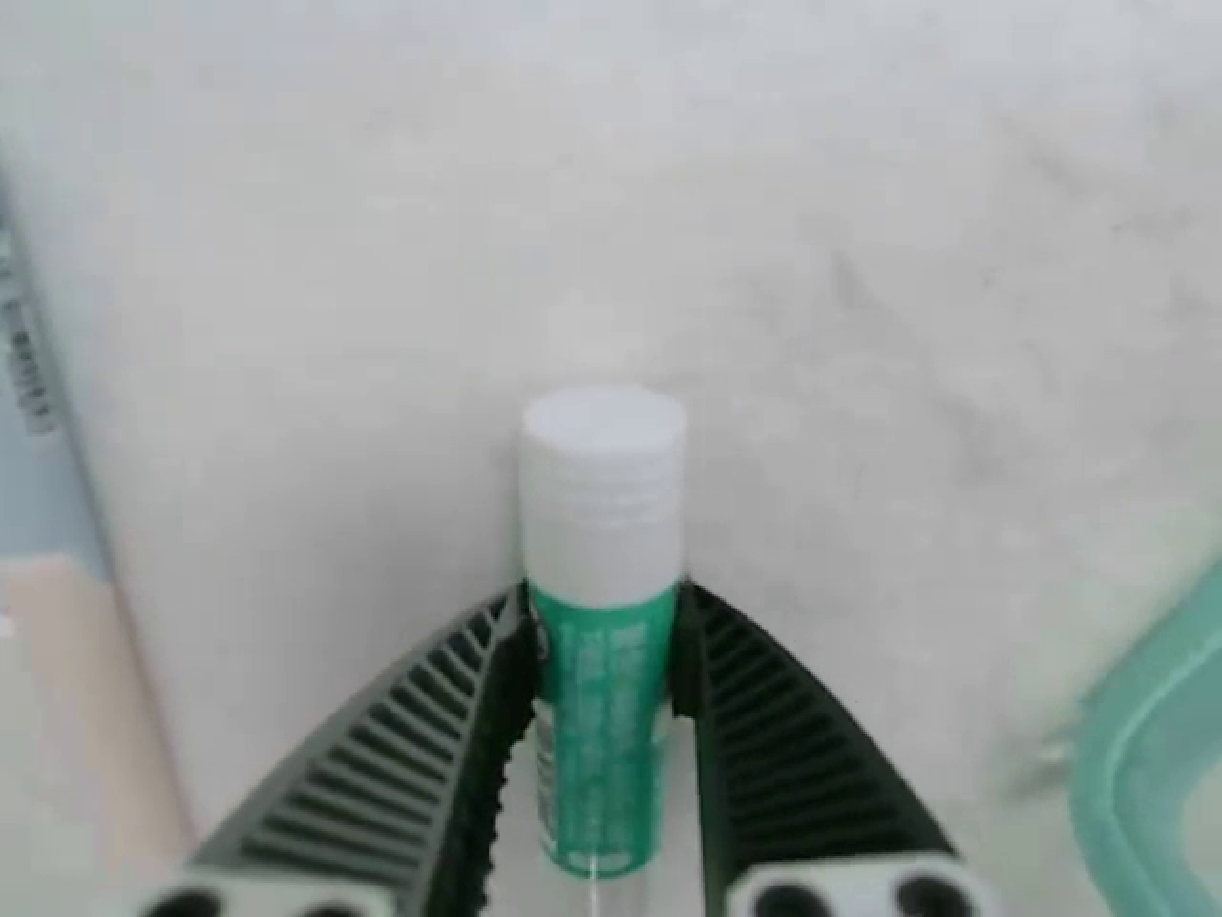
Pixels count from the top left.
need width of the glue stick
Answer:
1.8 centimeters
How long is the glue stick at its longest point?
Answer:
7.3 centimeters
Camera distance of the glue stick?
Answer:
11.0 centimeters
